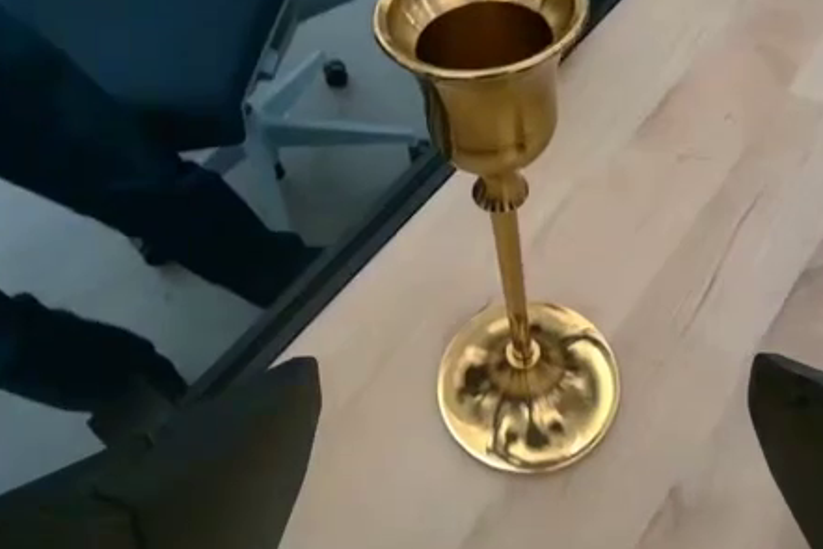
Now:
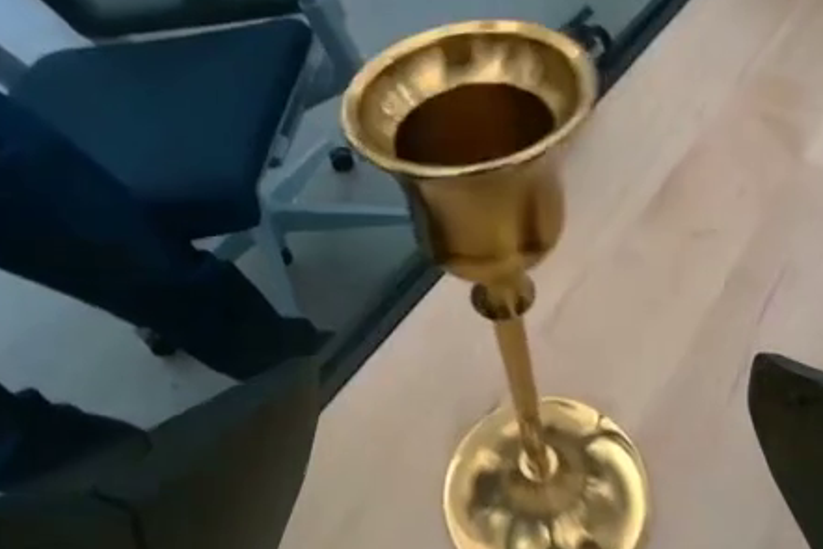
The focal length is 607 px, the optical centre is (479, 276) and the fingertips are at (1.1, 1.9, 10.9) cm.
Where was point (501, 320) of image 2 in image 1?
[497, 212]
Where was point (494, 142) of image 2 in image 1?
[500, 53]
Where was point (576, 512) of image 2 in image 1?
[552, 397]
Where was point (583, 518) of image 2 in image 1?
[557, 403]
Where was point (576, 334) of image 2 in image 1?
[563, 245]
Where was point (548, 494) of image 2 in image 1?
[529, 378]
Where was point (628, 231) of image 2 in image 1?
[619, 152]
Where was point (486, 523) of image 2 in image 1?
[477, 407]
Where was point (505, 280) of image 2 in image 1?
[503, 176]
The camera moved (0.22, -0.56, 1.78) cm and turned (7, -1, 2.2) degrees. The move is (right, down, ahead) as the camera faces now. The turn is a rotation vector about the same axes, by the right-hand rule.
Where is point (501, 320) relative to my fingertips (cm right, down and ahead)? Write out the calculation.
Same point in image 1: (497, 212)
Lens distortion: small
With the camera's turn undone = (497, 212) rotated by (-7, 1, -2.2) degrees = (506, 286)
Shift in y = 286 − 320 = -34 px
Pixels from centre = 286 − 276 = 10 px
Depth = (focal length × move down − pixels from centre × move ahead) ÷ shift = (607 × (-0.56) − 10 × 1.78) ÷ (-34) = (-339.92 − 17.8) ÷ (-34) = -357.72 ÷ (-34) = 10.5 cm
Right of the camera = (x − centre x) × depth ÷ focal length = (501 − 479) × 10.5 ÷ 607 = 0.4 cm
Down from the camera = (y − centre y) × depth ÷ focal length = (320 − 276) × 10.5 ÷ 607 = 0.8 cm
From the fingertips = (right, down, depth) − fingertips = (0.4, 0.8, 10.5) − (1.1, 1.9, 10.9) = (-0.7, -1.1, -0.4) cm
Between the fingers? maybe
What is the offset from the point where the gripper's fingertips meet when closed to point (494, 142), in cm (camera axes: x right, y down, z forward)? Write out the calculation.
Same point in image 1: (500, 53)
Lens distortion: small
With the camera's turn undone = (500, 53) rotated by (-7, 1, -2.2) degrees = (503, 133)
Shift in x = 503 − 494 = 9 px, too small to triangulate
Estimated depth ≈ 9.3 cm
Right of the camera = (x − centre x) × depth ÷ focal length = (494 − 479) × 9.3 ÷ 607 = 0.2 cm
Down from the camera = (y − centre y) × depth ÷ focal length = (142 − 276) × 9.3 ÷ 607 = -2.1 cm
From the fingertips = (right, down, depth) − fingertips = (0.2, -2.1, 9.3) − (1.1, 1.9, 10.9) = (-0.9, -4.0, -1.6) cm
Between the fingers? no
